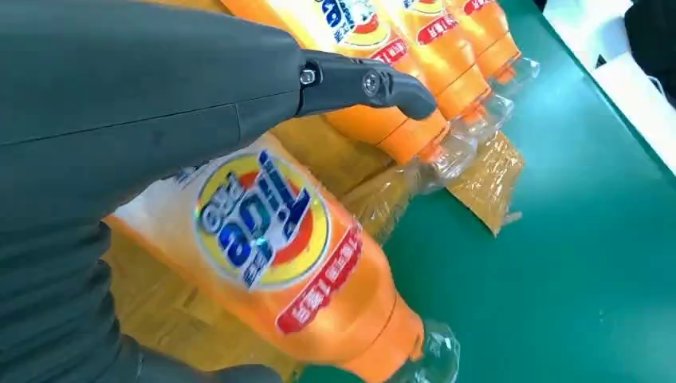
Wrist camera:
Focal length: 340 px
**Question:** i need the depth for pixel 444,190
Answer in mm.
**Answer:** 333

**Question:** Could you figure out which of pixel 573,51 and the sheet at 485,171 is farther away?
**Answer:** pixel 573,51

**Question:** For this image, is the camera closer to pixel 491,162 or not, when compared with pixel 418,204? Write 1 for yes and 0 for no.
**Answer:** 0

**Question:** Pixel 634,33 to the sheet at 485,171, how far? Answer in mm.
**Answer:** 892

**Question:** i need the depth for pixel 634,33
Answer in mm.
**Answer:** 885

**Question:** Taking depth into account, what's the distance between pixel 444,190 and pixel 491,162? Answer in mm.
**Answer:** 84

